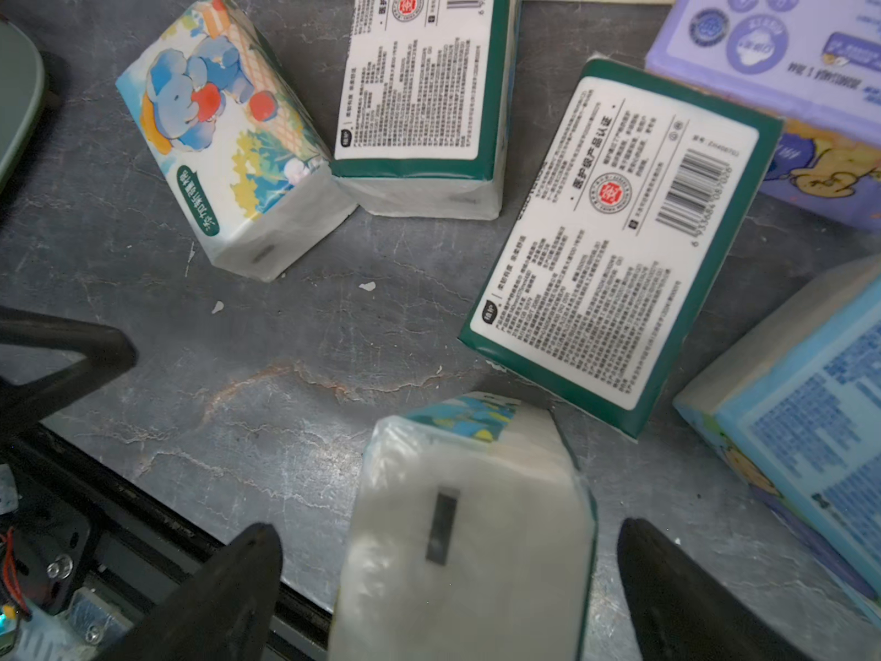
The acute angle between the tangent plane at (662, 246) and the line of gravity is 87 degrees.
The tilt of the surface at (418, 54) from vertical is 89 degrees.
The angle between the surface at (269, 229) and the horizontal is 88 degrees.
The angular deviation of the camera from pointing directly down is 14 degrees.
